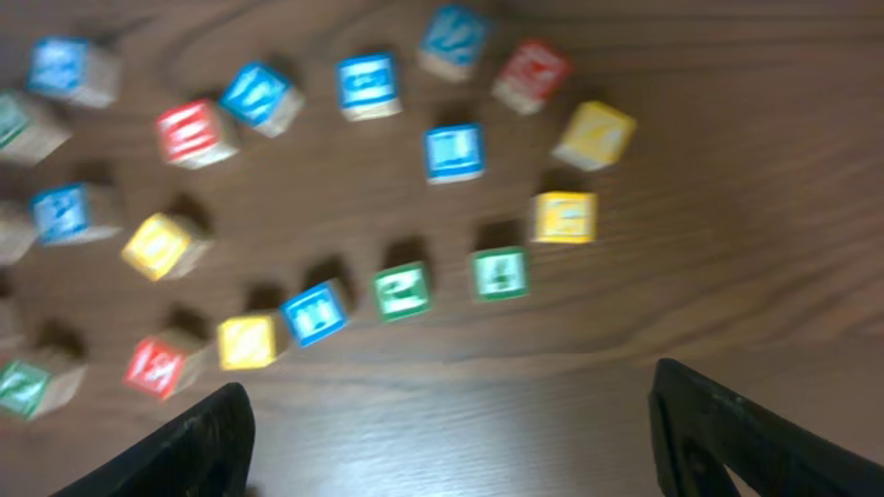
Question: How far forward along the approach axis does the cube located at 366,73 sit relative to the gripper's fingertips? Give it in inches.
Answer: 8.8 in

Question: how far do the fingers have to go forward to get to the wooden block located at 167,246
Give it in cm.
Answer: 18.1 cm

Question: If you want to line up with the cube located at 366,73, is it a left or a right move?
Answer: Left

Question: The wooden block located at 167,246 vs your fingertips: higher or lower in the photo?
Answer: Higher

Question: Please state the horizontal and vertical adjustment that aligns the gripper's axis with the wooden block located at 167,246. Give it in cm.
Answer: Left: 17.0 cm; down: 4.5 cm

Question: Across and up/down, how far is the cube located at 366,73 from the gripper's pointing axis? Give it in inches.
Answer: Left: 1.8 in; up: 2.1 in

